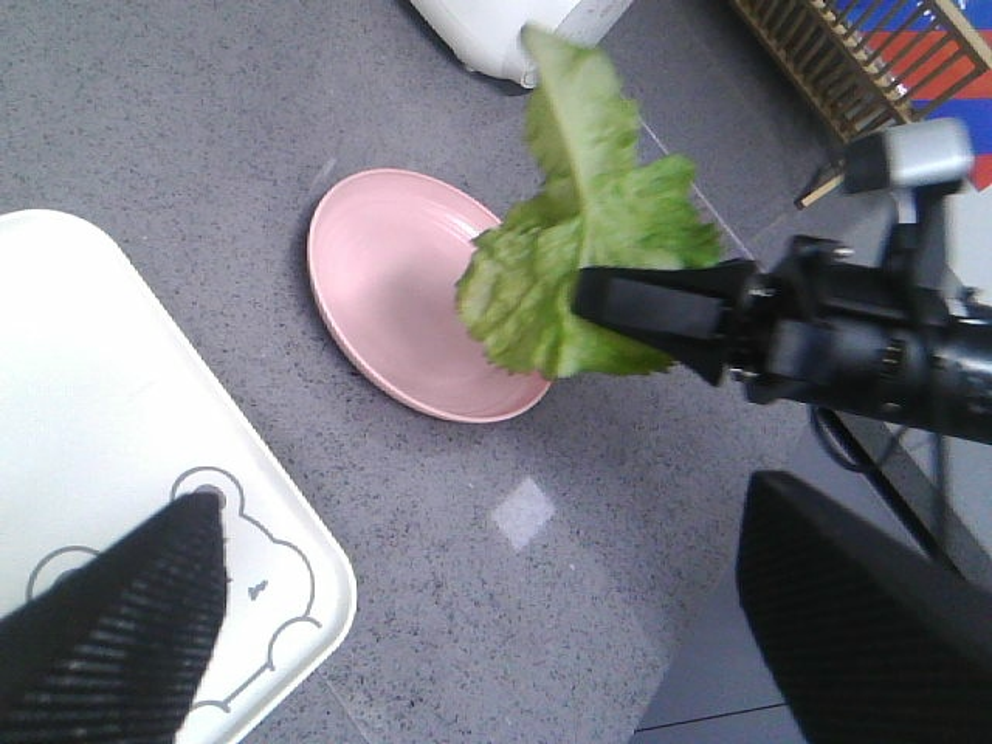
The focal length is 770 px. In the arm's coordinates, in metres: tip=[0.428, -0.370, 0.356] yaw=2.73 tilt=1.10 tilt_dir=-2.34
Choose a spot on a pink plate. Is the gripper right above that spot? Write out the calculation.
Pink plate: at (391, 247)
Spot straight below the gripper: (63, 740)
Error right in the picture ≈ 0.121 m
Error up in the picture ≈ 0.317 m
Picture right, in the arm's axes = (cos(yaw), sin(yaw)) = (cos(2.73), sin(2.73)) = (-0.916, 0.400)
Picture up, in the arm's axes = (-sin(yaw), cos(yaw)) = (-0.400, -0.916)
Move = error right × picture right + error up × picture up = 0.121 × (-0.916, 0.400) + 0.317 × (-0.400, -0.916) = (-0.238, -0.242) m
Goal = tip + move = (0.428, -0.370) + (-0.238, -0.242) = (0.190, -0.612) m
Distance to move = √((-0.238)² + (-0.242)²) = 0.339 m
Lined up (within 0.02 m)? 0.339 ≥ 0.02, so no
